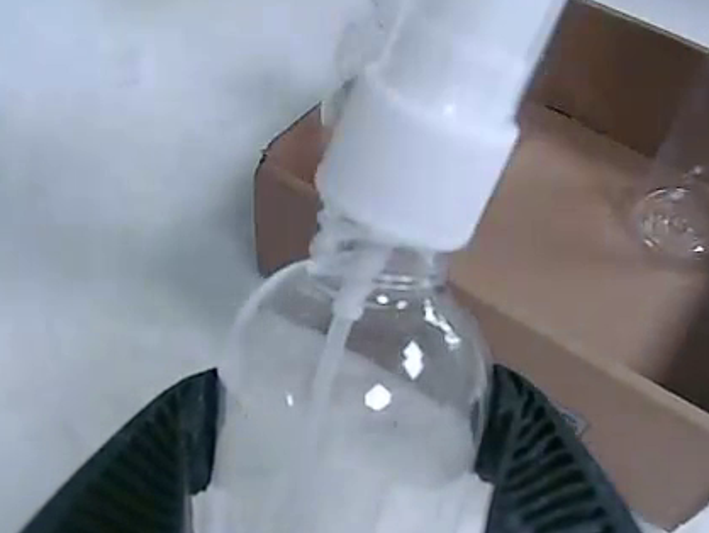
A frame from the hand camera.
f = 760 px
pixel (148, 22) or pixel (558, 286) farther away = pixel (148, 22)
measured depth of pixel (318, 481) (inches) = 4.3
pixel (618, 240) depth (inches) = 11.2
closer one (pixel (611, 338), pixel (145, 140)) = pixel (611, 338)
pixel (92, 359) camera range (inches) = 9.5
pixel (148, 22) → pixel (618, 240) length (inches) = 9.0
